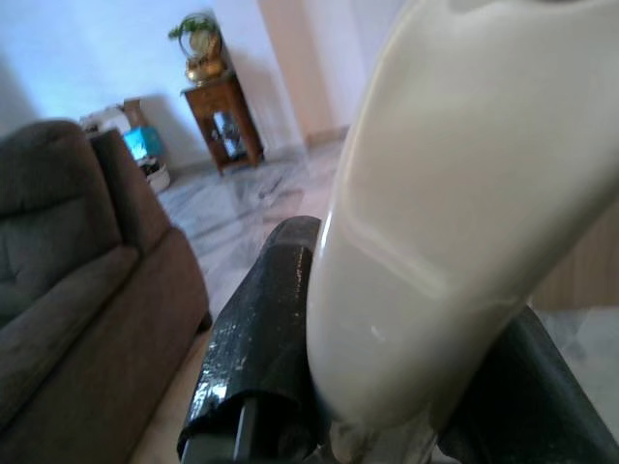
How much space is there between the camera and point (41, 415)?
2.738 ft

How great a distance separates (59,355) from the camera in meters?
0.873

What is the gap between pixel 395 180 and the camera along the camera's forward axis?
6.4 cm

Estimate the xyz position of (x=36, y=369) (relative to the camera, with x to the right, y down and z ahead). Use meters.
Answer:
(-0.580, 0.304, 0.835)

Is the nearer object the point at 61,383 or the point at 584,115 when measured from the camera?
the point at 584,115

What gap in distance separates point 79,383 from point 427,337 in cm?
106.0

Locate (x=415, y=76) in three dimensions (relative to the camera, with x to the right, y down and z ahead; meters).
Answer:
(0.017, -0.024, 0.062)

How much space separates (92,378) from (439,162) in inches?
42.77

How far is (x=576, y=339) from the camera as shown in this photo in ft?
3.276

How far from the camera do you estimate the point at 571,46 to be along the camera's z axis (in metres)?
0.051

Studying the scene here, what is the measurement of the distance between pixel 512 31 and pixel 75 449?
3.721 feet

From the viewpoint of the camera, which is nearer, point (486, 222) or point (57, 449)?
point (486, 222)

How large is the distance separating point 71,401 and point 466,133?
1.078m

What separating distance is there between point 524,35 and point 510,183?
2.0cm

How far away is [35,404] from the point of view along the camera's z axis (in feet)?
2.712

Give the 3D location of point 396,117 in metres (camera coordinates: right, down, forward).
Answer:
(0.014, -0.018, 0.064)

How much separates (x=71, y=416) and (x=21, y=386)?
5.24 inches

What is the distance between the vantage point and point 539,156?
53 millimetres

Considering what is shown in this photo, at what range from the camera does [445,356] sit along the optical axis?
0.065 meters

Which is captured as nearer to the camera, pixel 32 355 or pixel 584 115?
pixel 584 115

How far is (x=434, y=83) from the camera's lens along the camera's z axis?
0.060 metres
